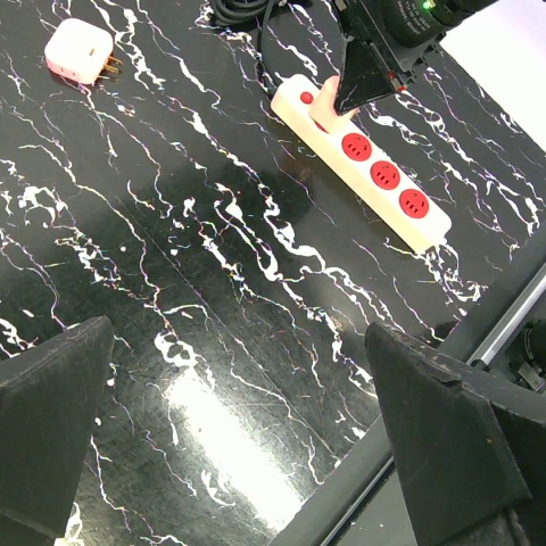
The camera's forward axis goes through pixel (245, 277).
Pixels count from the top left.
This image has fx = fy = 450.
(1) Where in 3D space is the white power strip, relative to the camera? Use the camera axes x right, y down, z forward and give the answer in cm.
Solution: (12.9, -12.5, 49.1)
